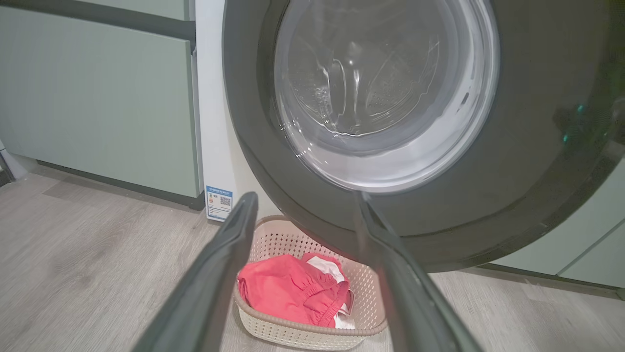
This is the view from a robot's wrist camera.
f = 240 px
Prompt: What's the depth of the door at (390, 121) in this frame (meters)?
Response: 0.482

Prompt: For this image, is the spot at (272, 81) less than 0.8 m away from the camera?
Response: Yes

Prompt: I want the one farther from the camera, the clothes at (288, 293) or the basket at (302, 332).
Response: clothes

Prompt: What's the depth to the spot at (171, 238) (meters)?
Response: 0.638

